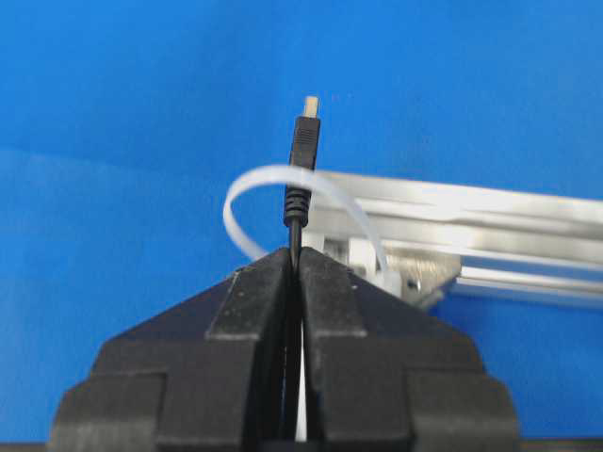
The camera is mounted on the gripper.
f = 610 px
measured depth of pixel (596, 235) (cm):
20
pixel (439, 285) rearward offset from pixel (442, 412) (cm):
13
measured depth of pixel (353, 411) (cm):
7
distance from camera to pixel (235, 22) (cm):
31
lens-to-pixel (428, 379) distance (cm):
7
